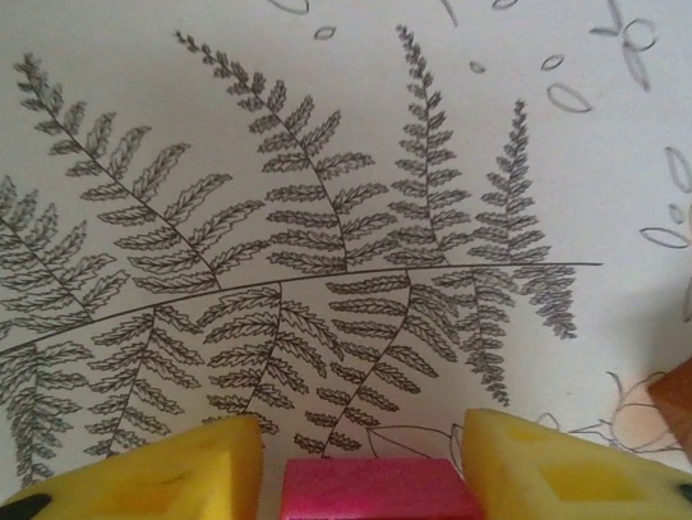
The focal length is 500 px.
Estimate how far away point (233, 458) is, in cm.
7.5
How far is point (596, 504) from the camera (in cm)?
6.0
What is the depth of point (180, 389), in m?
0.096
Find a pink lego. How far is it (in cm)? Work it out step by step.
Position in the image: (346, 509)
Edges: (281, 509), (479, 509)
Apparent span = 479 - 281 = 198 px
Physical span ≈ 3.1 cm
Depth = focal length * physical span / apparent span = 500 * 3.1 / 198 = 7.8 cm
